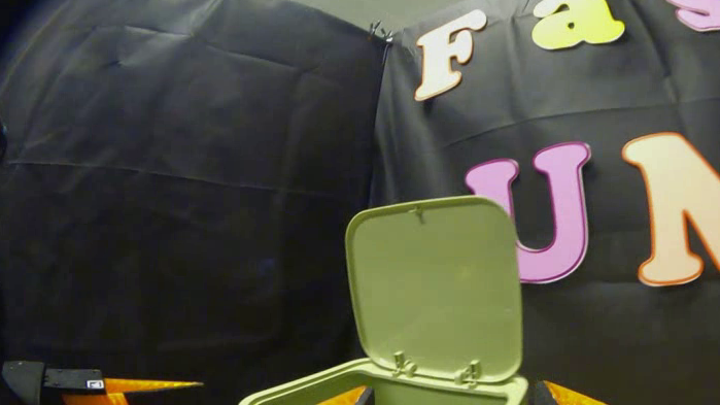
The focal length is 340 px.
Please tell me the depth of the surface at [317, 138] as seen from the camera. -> 91.3 centimetres.
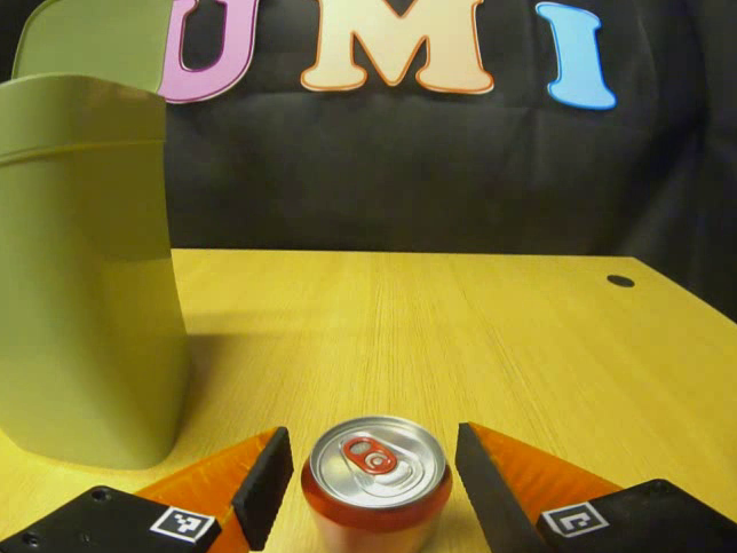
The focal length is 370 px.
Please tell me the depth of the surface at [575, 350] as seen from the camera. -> 37.8 centimetres.
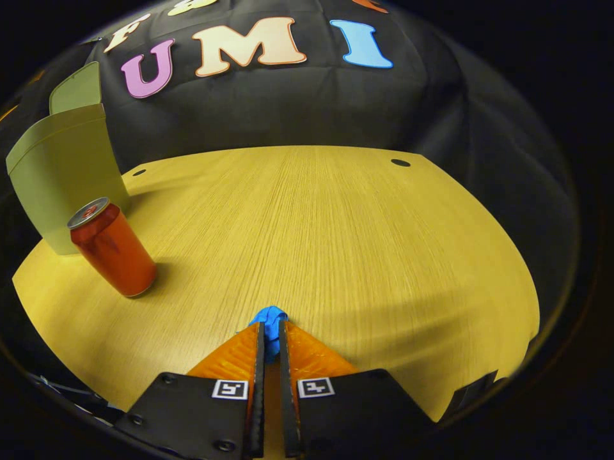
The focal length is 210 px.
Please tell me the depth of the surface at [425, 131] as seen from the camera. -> 55.5 centimetres.
